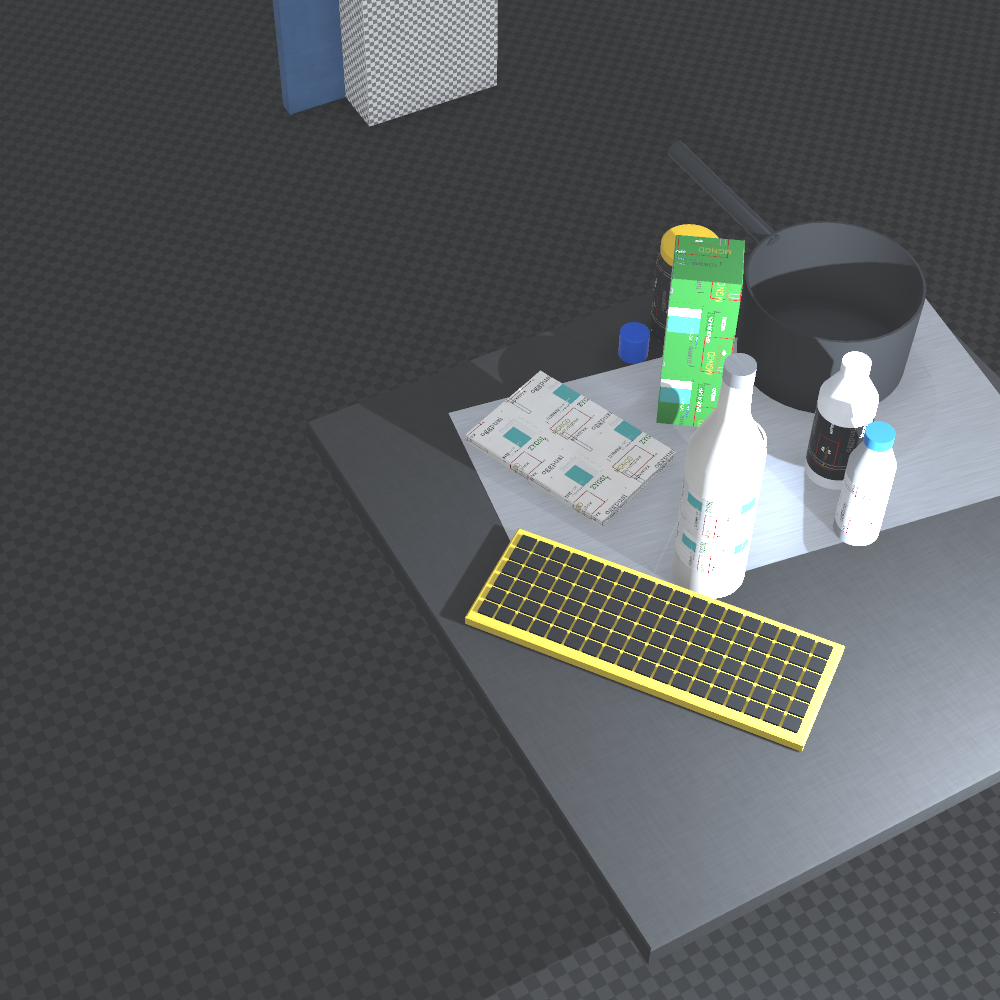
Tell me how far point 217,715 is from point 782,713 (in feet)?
4.13

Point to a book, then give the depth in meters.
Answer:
[570, 447], 1.936 meters

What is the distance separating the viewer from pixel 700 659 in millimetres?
1743

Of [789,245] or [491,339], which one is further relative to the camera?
[491,339]

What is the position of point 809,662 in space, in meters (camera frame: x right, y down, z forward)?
(0.305, 0.160, 1.742)

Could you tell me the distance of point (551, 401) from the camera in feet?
6.50

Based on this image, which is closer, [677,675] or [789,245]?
[677,675]

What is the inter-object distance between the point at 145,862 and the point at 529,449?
3.351ft

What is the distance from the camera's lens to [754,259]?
2.00m

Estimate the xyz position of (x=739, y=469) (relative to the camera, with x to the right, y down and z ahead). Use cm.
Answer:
(22.6, -2.9, 167.0)

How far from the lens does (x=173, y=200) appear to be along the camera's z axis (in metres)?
3.54

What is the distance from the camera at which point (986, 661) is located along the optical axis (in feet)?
5.79

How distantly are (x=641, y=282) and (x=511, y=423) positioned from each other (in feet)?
4.89

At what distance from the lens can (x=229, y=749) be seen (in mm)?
2696

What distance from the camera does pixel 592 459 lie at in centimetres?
192.5

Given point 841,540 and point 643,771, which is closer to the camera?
point 643,771

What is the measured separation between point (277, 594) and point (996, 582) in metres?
1.38

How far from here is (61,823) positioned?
2610mm
